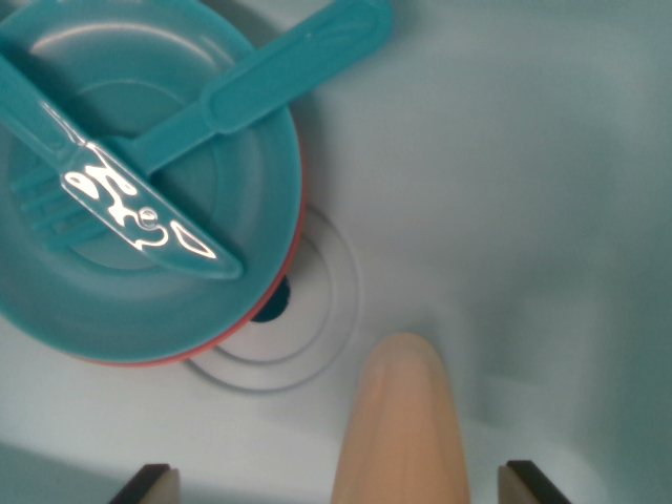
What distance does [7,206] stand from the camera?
0.568 feet

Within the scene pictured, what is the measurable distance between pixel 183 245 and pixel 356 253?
0.047m

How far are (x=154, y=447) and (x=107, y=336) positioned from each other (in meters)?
0.038

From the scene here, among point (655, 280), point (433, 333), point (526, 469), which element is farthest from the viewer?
point (433, 333)

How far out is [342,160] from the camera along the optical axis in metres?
0.176

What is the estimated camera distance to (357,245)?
0.179m

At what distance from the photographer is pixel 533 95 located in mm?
169

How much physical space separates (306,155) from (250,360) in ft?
0.199

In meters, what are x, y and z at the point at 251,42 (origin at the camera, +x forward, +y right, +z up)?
(0.170, -0.023, 0.057)

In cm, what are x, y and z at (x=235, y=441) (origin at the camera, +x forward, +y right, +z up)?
(18.7, -3.0, -5.3)

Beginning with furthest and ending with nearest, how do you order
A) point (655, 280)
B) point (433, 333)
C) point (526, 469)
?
point (433, 333) → point (655, 280) → point (526, 469)

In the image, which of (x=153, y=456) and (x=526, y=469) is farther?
(x=153, y=456)

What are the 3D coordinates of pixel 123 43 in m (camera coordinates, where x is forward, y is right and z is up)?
(0.167, -0.056, 0.056)

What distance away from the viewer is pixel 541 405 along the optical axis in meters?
0.179

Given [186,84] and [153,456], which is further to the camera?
[153,456]

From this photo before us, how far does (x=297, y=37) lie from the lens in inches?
6.11

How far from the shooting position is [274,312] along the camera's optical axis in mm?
183

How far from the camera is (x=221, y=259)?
170 millimetres

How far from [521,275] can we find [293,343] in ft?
0.218

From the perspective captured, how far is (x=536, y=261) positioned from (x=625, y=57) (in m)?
0.055

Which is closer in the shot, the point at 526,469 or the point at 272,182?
the point at 526,469

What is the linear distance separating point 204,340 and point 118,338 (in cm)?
2.4

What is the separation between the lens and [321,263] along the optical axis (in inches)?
7.09
